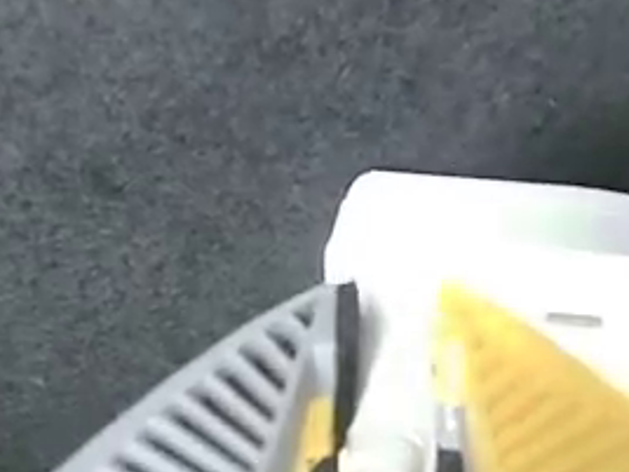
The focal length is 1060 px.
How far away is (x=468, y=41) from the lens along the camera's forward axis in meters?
0.12

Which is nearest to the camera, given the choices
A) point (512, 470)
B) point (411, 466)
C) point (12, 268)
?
point (512, 470)

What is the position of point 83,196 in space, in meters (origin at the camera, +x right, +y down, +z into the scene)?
(-0.030, -0.005, 0.144)

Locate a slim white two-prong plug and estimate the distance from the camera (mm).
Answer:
[381,456], 122 mm

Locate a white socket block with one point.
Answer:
[540, 275]

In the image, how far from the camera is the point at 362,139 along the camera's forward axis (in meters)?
0.13

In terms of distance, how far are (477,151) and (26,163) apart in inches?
2.32

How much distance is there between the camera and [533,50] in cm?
11.8

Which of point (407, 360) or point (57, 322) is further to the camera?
point (57, 322)

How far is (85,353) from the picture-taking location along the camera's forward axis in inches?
6.30

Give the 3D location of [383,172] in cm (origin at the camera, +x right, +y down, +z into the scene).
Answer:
(0.9, -0.8, 13.1)

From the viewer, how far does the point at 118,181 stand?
0.462ft

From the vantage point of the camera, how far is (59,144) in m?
0.14

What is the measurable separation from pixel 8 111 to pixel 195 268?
31 millimetres

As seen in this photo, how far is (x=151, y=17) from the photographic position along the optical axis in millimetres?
127

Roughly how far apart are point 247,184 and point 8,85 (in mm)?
32

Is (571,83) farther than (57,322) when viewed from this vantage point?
No

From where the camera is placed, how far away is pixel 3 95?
13.7 centimetres
